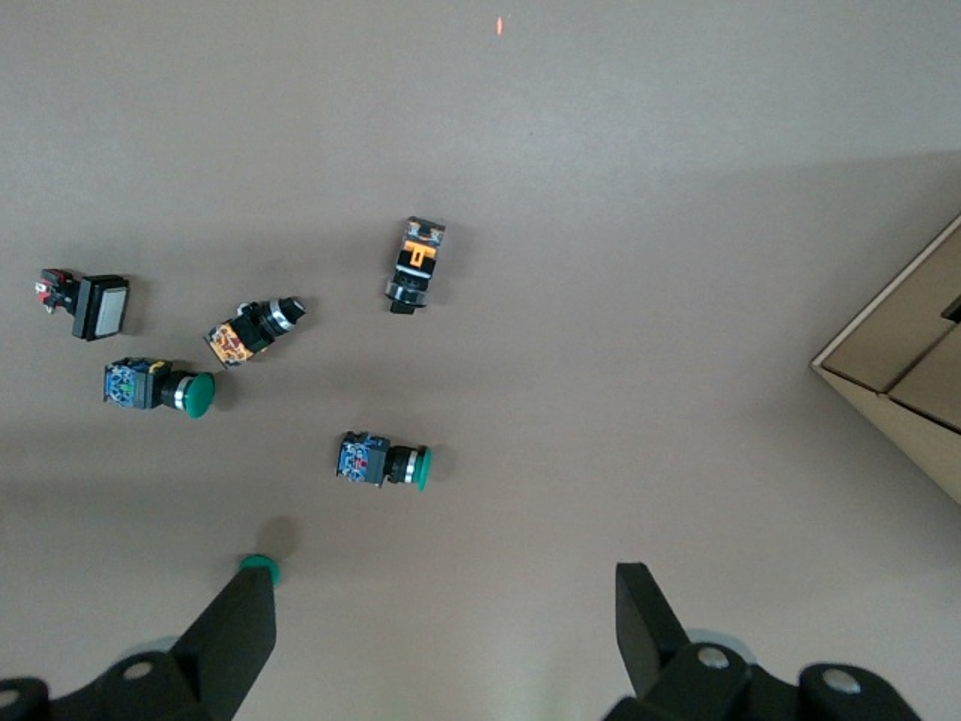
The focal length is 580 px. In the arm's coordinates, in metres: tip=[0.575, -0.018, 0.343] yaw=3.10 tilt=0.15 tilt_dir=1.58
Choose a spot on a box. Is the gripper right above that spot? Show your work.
Box: at (903, 361)
Spot straight below the gripper: (463, 325)
Error right in the image: about 0.331 m
Error up in the image: about -0.018 m
Image right, in the arm's axes = (cos(yaw), sin(yaw)) = (cos(3.10), sin(3.10)) = (-0.999, 0.042)
Image up, in the arm's axes = (-sin(yaw), cos(yaw)) = (-0.042, -0.999)
Move = error right * image right + error up * image up = 0.331 * (-0.999, 0.042) + (-0.018) * (-0.042, -0.999) = (-0.330, 0.032) m
New position = tip + move = (0.575, -0.018) + (-0.330, 0.032) = (0.245, 0.014) m
Distance to move = sqrt((-0.330)^2 + 0.032^2) = 0.332 m
Lined up (within 0.02 m)? 0.332 >= 0.02, so no
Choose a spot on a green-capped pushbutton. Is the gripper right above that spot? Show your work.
Green-capped pushbutton: at (382, 461)
Spot straight below the gripper: (463, 325)
Error right in the image: about -0.072 m
Error up in the image: about -0.113 m
Image right, in the arm's axes = (cos(yaw), sin(yaw)) = (cos(3.10), sin(3.10)) = (-0.999, 0.042)
Image up, in the arm's axes = (-sin(yaw), cos(yaw)) = (-0.042, -0.999)
Move = error right * image right + error up * image up = -0.072 * (-0.999, 0.042) + (-0.113) * (-0.042, -0.999) = (0.077, 0.110) m
New position = tip + move = (0.575, -0.018) + (0.077, 0.110) = (0.652, 0.092) m
Distance to move = sqrt(0.077^2 + 0.110^2) = 0.134 m
Lined up (within 0.02 m)? 0.134 >= 0.02, so no
